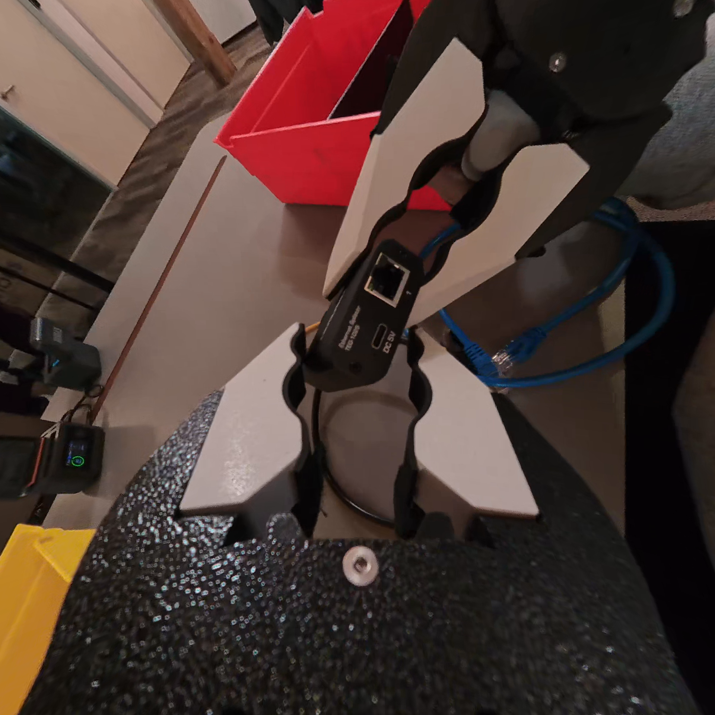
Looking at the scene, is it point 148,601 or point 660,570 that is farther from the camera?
point 660,570

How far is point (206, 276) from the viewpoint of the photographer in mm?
439

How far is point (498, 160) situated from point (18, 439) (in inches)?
21.95

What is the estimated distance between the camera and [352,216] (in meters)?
0.12

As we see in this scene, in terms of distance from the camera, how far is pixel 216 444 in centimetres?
7.5

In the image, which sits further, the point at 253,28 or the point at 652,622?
the point at 253,28

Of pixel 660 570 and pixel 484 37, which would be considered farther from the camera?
pixel 660 570

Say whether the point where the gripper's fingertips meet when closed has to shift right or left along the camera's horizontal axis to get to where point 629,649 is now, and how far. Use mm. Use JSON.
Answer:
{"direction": "right", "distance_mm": 40}

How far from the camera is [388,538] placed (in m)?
0.20

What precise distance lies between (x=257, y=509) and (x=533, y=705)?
52 mm

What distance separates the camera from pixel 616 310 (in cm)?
19.3

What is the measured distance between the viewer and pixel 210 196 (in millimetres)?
539

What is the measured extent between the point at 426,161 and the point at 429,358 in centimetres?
7.7

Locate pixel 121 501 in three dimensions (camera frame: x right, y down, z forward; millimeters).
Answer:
(-49, 30, 62)

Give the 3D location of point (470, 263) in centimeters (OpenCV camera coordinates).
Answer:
(4.5, -3.8, 12.0)

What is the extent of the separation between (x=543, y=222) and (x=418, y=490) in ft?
0.36

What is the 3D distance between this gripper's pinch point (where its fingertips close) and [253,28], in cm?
478.7

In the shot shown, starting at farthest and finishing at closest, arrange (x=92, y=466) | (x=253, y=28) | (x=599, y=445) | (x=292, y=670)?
(x=253, y=28) > (x=92, y=466) > (x=599, y=445) > (x=292, y=670)

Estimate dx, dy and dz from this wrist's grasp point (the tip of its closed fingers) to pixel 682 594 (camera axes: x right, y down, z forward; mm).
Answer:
(188, 153, 22)

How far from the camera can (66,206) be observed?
3.02 m

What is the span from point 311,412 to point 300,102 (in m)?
0.40

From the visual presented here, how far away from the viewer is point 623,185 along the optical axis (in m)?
0.20

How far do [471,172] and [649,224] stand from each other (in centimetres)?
24.8

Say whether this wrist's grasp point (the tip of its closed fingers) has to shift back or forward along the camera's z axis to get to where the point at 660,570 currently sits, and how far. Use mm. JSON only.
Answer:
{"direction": "forward", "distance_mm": 28}

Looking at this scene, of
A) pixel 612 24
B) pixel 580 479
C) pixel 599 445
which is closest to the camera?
pixel 580 479

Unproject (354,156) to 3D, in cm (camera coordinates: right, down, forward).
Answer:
(-0.3, -17.5, 26.2)

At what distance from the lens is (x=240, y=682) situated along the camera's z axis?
0.126 feet
